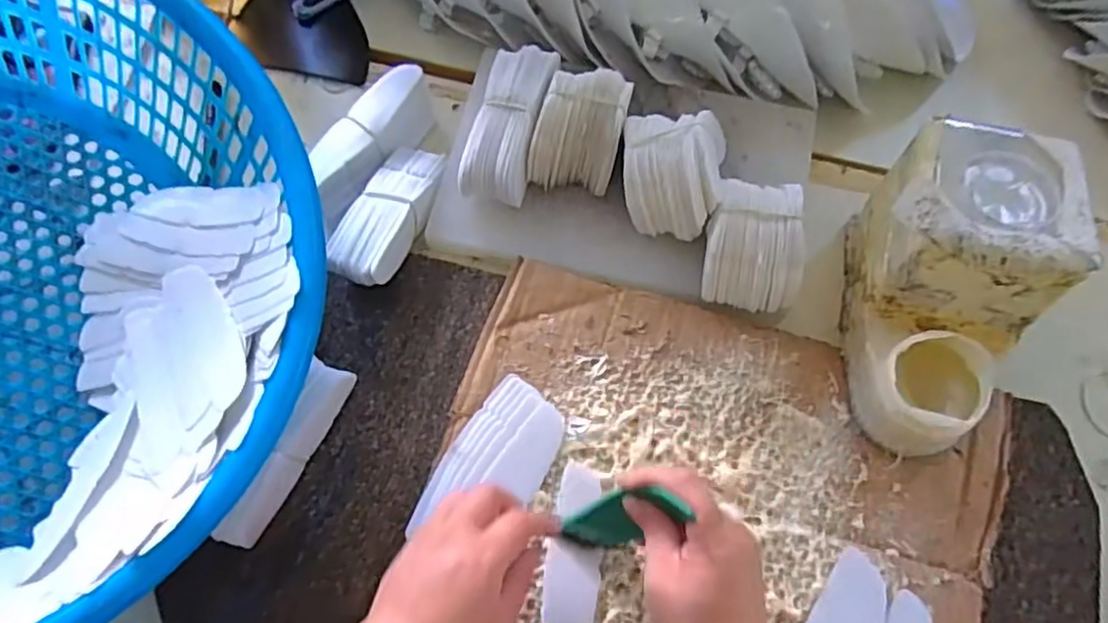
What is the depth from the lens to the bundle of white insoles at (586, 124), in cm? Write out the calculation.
Edge pixels: (595, 70), (565, 186)
Real span across the line of sight ≈ 9.6 cm
Apparent span = √((595 − 565)² + (186 − 70)²) = 120 px
Focal length ≈ 660 px
Distance = focal length × real span ÷ apparent span = 660 × 9.6 ÷ 120 = 52.8 cm
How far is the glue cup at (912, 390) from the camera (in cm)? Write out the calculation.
Edge pixels: (848, 391), (993, 391)
Real span across the line of sight ≈ 10.1 cm
Apparent span = 993 − 848 = 145 px
Distance = focal length × real span ÷ apparent span = 660 × 10.1 ÷ 145 = 46.0 cm
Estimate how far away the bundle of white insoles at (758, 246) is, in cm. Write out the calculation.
Edge pixels: (752, 184), (752, 312)
Real span across the line of sight ≈ 9.8 cm
Apparent span = 312 − 184 = 128 px
Distance = focal length × real span ÷ apparent span = 660 × 9.8 ÷ 128 = 50.5 cm
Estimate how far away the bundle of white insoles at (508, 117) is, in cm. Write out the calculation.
Edge pixels: (529, 46), (487, 199)
Real span across the line of sight ≈ 13.0 cm
Apparent span = √((529 − 487)² + (199 − 46)²) = 159 px
Distance = focal length × real span ÷ apparent span = 660 × 13.0 ÷ 159 = 54.0 cm
